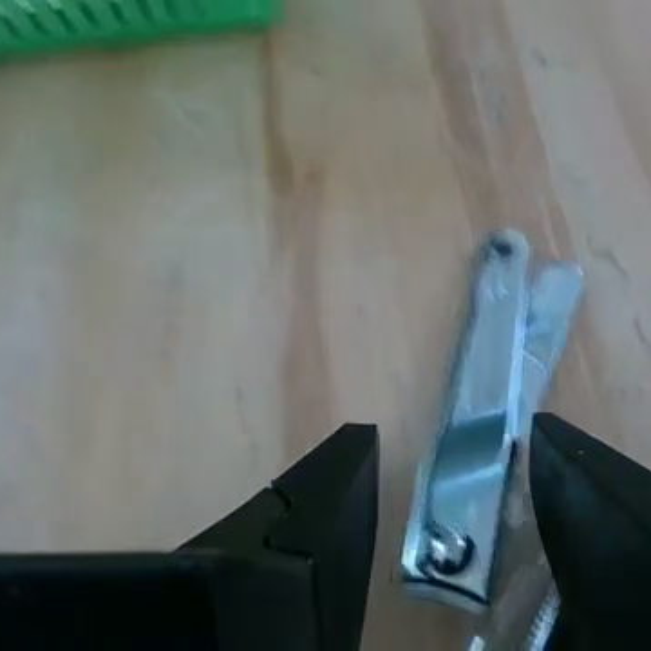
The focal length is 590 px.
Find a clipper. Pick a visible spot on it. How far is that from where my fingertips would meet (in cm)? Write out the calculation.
Where the fingertips would meet: pixel (451, 433), depth ≈ 11.0 cm
Clipper: pixel (469, 460), depth ≈ 11.4 cm
Forward = object depth - fingertip depth = 11.4 - 11.0 = 0.4 cm
Right of the fingertips ≈ 0.4 cm
Down from the fingertips ≈ 0.6 cm
Total distance = √(forward² + right² + down²) = √(0.4² + 0.4² + 0.6²) = 0.8 cm
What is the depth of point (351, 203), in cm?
14.9
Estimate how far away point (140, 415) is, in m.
0.12
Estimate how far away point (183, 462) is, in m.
0.12
